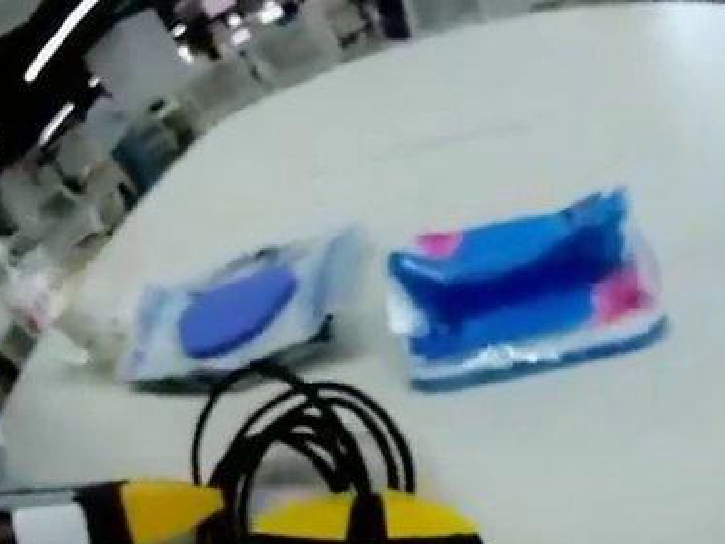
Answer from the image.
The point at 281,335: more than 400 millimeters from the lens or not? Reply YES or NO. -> NO
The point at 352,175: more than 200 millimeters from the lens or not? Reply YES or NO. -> YES
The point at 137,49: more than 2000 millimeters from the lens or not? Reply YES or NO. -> YES
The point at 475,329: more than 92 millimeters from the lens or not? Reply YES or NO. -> YES
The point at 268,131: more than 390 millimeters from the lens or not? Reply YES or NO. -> YES
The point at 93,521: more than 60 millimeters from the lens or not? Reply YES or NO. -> YES
